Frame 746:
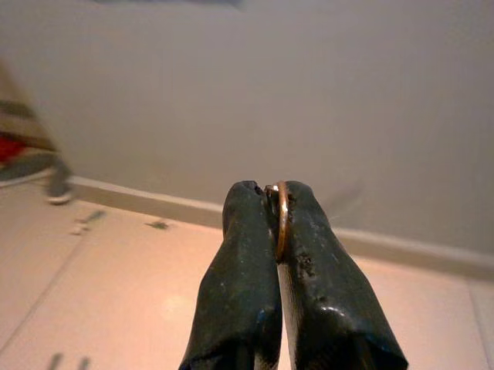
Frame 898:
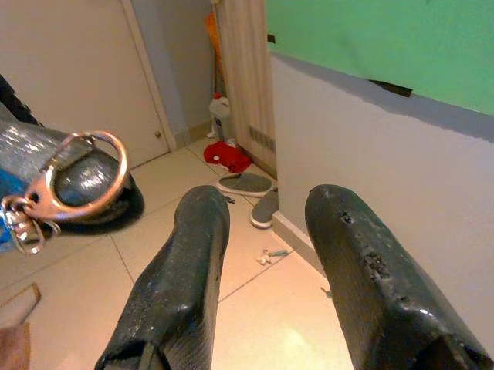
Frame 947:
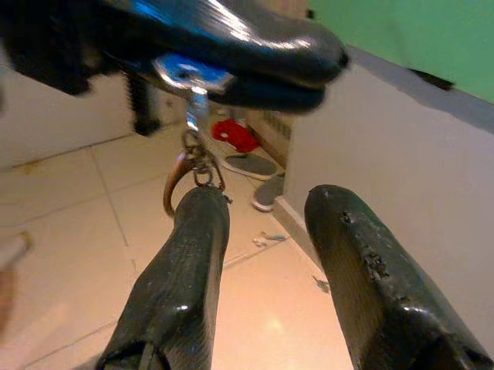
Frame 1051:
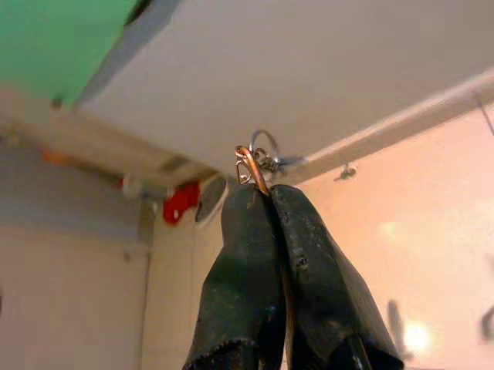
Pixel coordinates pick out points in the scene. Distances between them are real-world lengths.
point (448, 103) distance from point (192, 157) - 63.0 cm.
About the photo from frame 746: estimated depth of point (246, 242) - 6.7 cm.
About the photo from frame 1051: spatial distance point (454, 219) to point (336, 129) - 31.8 cm.
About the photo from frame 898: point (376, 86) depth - 54.6 cm.
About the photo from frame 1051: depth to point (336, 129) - 74.4 cm.
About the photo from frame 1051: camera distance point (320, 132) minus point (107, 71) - 14.8 cm.
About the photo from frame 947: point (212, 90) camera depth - 9.5 cm.
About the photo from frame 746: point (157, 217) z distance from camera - 95.1 cm.
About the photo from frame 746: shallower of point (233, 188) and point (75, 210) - Point (233, 188).
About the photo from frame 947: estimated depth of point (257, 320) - 85.2 cm.
